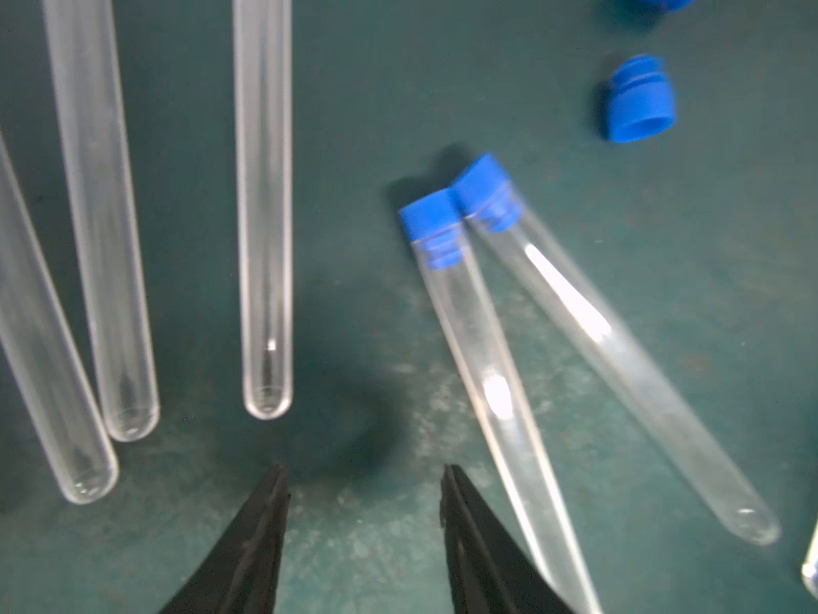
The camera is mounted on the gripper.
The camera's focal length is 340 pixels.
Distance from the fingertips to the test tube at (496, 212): 8.6 centimetres.
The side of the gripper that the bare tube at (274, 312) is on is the left.
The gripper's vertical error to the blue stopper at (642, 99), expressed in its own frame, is 9.2 centimetres up.
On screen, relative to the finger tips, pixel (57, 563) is lower.
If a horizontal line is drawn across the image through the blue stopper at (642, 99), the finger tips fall below it.
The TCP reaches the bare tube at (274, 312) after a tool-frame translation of 2.8 centimetres left, 3.7 centimetres up and 3.1 centimetres forward.
